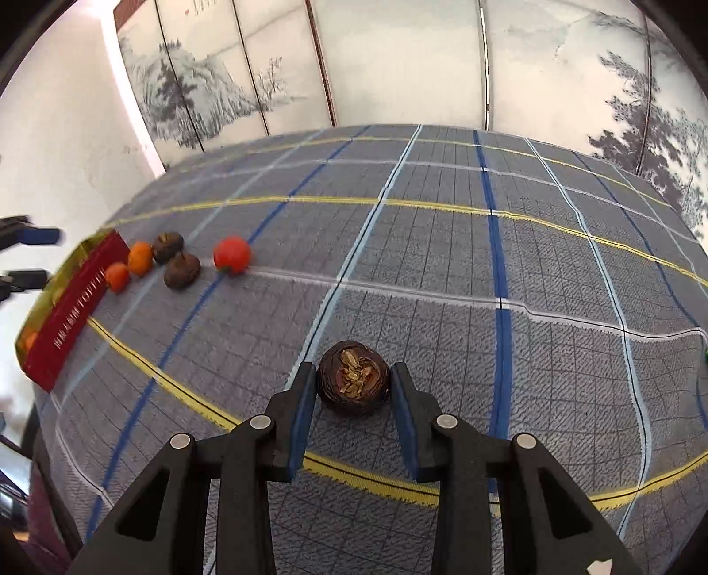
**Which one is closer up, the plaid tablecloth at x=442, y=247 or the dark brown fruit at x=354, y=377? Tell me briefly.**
The dark brown fruit, I think.

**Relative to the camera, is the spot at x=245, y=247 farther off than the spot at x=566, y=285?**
yes

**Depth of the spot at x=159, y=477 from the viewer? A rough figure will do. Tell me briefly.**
Somewhere near 47mm.

